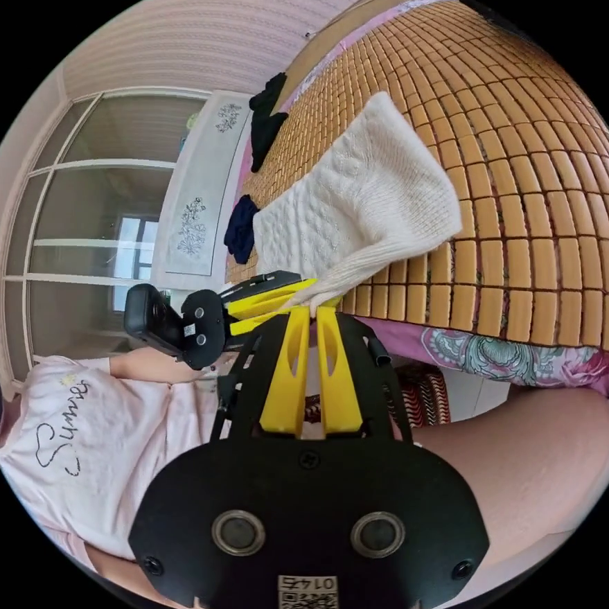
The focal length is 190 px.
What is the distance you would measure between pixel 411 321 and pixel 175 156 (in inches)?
70.70

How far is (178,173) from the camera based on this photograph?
1.049m

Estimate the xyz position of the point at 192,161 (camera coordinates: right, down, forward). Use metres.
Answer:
(-0.832, -1.046, 1.071)

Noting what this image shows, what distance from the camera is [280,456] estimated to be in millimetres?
44

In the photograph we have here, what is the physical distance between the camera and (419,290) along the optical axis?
0.168 m

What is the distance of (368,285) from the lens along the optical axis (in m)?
0.225

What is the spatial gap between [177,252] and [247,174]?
2.239 feet

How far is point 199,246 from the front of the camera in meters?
1.185

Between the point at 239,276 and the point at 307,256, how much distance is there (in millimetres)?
615

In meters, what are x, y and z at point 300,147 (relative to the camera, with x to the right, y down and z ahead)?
(-0.015, -0.436, 0.440)

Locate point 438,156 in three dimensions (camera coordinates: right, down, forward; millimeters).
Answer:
(140, -158, 140)

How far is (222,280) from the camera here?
1.268 metres

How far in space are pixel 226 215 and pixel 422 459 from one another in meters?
1.489

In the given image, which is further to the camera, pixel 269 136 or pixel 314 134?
pixel 269 136

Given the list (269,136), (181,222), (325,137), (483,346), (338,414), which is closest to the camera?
(338,414)

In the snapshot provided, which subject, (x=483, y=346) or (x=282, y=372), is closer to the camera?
(x=282, y=372)

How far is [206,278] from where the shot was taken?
48.30 inches

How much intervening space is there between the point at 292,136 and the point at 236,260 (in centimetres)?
56.5

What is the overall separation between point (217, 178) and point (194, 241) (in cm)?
49.8

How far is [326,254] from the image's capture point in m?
0.276

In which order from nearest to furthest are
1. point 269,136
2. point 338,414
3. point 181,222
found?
point 338,414
point 269,136
point 181,222

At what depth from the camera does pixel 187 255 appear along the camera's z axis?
1.160 meters

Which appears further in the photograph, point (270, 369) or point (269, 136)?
point (269, 136)
